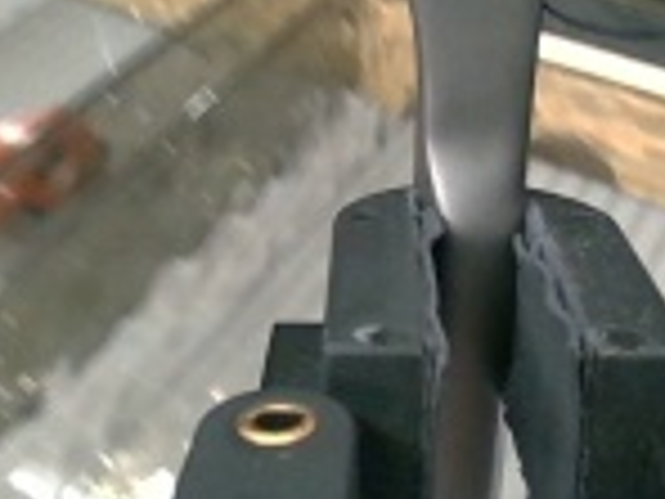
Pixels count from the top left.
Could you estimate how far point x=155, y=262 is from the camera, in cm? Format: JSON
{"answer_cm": 25.2}
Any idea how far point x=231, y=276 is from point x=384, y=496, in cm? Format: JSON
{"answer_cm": 21.4}
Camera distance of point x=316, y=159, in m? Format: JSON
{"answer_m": 0.303}
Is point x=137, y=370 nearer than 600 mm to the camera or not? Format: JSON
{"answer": true}
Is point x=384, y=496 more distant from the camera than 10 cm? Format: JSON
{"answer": false}
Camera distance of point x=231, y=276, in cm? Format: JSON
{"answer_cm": 28.5}
